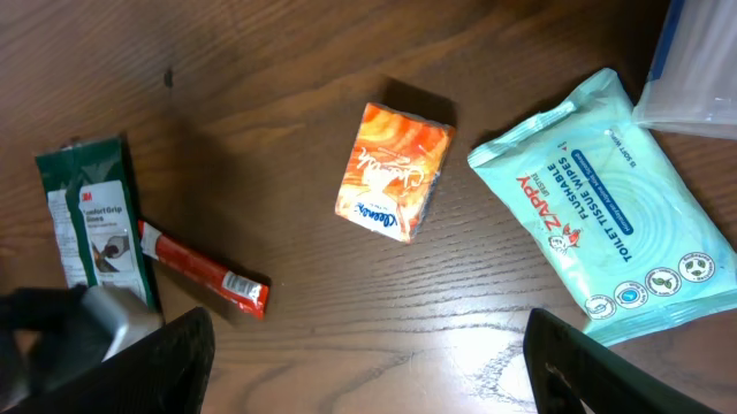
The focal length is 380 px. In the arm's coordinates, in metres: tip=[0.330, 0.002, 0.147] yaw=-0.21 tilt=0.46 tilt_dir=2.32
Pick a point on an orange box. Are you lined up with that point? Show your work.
Orange box: pixel (393, 171)
Spot straight below the gripper: (459, 222)
Gap right in the picture ≈ -0.036 m
Gap up in the picture ≈ 0.032 m
Picture right, in the arm's axes = (cos(yaw), sin(yaw)) = (cos(-0.21), sin(-0.21)) = (0.978, -0.208)
Picture up, in the arm's axes = (-sin(yaw), cos(yaw)) = (0.208, 0.978)
Move = gap right × picture right + gap up × picture up = -0.036 × (0.978, -0.208) + 0.032 × (0.208, 0.978) = (-0.029, 0.039) m
Target = tip + move = (0.330, 0.002) + (-0.029, 0.039) = (0.301, 0.041) m
Distance to move = √((-0.029)² + 0.039²) = 0.049 m
Lined up (within 0.02 m)? 0.049 ≥ 0.02, so no
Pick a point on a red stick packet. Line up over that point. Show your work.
Red stick packet: pixel (236, 288)
Spot straight below the gripper: (459, 222)
Gap right in the picture ≈ -0.179 m
Gap up in the picture ≈ -0.072 m
Picture right, in the arm's axes = (cos(yaw), sin(yaw)) = (cos(-0.21), sin(-0.21)) = (0.978, -0.208)
Picture up, in the arm's axes = (-sin(yaw), cos(yaw)) = (0.208, 0.978)
Move = gap right × picture right + gap up × picture up = -0.179 × (0.978, -0.208) + (-0.072) × (0.208, 0.978) = (-0.190, -0.033) m
Target = tip + move = (0.330, 0.002) + (-0.190, -0.033) = (0.140, -0.031) m
Distance to move = √((-0.190)² + (-0.033)²) = 0.193 m
Lined up already (within 0.02 m)? 0.193 ≥ 0.02, so no
